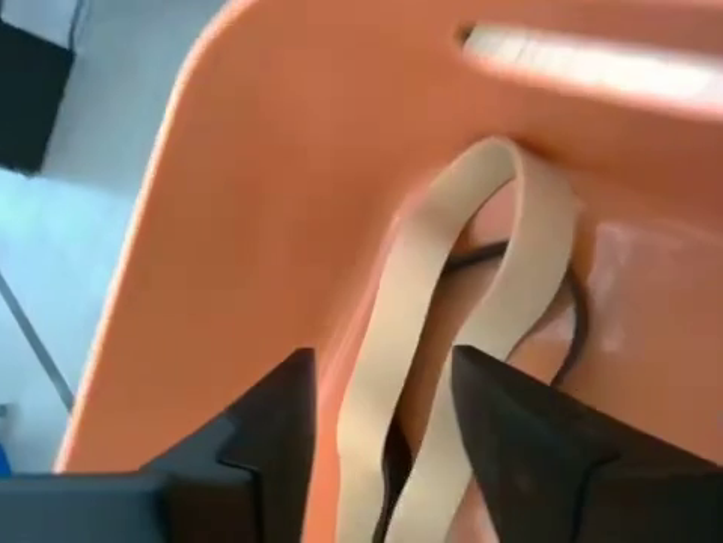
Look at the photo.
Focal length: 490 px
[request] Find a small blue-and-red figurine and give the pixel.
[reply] Not in view.
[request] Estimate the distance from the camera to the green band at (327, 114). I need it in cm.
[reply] Not in view.
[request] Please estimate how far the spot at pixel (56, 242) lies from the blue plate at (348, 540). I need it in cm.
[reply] No blue plate in this image.
